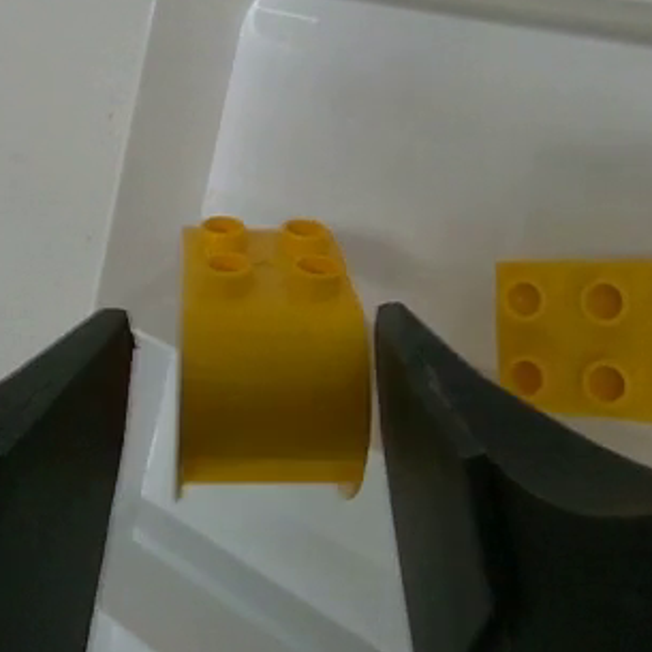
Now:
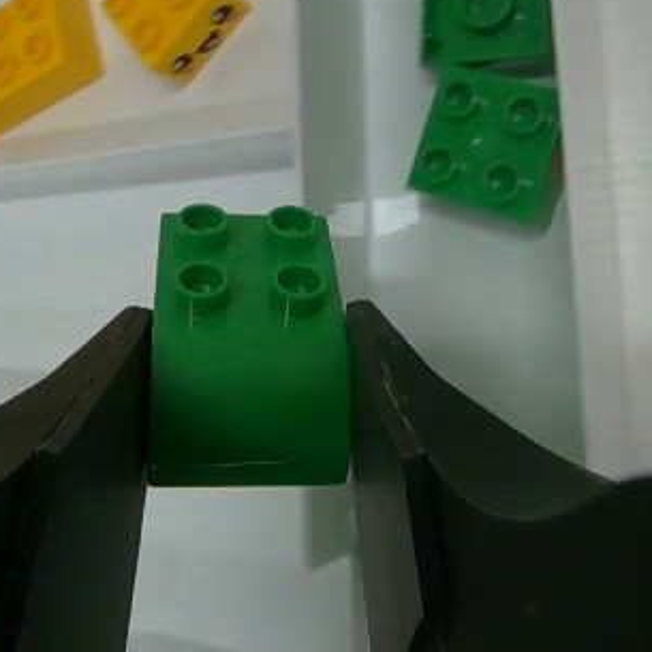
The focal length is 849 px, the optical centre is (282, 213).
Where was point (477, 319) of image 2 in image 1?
out of view
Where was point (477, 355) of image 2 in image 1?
out of view
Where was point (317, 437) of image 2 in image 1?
moved
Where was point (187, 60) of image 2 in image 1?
out of view
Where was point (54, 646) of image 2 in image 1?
on the gripper
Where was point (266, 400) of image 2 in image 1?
moved
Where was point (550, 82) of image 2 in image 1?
out of view
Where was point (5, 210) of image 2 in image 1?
hidden
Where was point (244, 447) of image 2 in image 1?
moved
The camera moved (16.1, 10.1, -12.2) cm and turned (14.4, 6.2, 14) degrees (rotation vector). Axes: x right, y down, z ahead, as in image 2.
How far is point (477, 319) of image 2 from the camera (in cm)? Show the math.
In image 1: out of view, so can't triangulate
Depth ≈ 21.2 cm
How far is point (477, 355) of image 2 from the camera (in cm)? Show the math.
In image 1: out of view, so can't triangulate
Depth ≈ 21.1 cm
